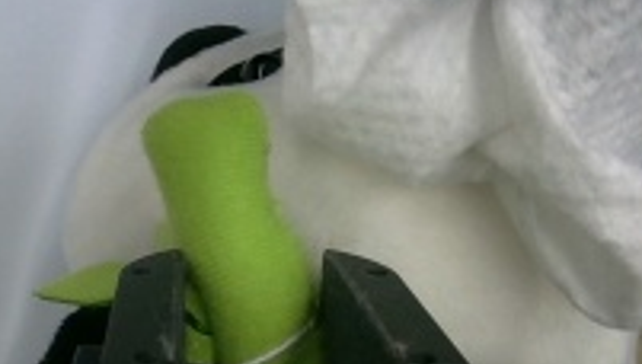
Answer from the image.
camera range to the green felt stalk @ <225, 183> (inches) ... 3.3
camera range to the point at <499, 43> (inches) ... 4.1
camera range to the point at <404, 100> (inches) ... 4.2
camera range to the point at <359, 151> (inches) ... 4.6
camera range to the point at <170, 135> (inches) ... 3.3
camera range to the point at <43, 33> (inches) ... 10.0
